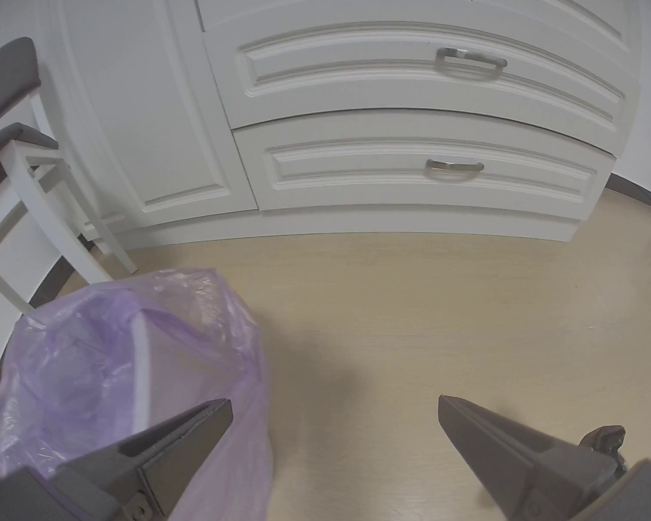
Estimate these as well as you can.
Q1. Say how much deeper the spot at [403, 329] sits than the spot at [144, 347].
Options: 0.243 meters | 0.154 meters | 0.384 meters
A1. 0.243 meters

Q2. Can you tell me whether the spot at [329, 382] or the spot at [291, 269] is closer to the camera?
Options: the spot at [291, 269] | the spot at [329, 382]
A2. the spot at [329, 382]

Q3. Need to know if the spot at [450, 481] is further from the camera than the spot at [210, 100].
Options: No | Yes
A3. No

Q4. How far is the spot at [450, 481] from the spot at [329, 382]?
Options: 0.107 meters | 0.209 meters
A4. 0.209 meters

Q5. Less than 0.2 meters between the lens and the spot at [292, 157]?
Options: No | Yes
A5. No

